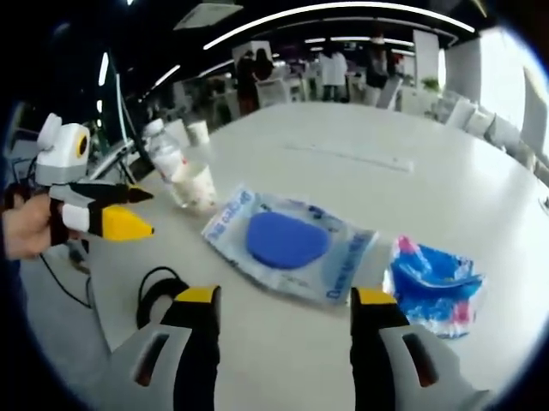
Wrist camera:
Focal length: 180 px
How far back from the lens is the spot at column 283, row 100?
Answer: Depth: 235.7 cm.
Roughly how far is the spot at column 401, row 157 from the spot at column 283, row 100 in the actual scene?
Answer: approx 252.2 cm
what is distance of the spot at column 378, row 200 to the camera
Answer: Roughly 25.8 cm from the viewpoint.
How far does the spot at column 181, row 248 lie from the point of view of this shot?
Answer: The spot at column 181, row 248 sits about 24.7 cm away.
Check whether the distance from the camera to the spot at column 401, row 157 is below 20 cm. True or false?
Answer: false
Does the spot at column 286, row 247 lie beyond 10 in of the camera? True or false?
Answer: false
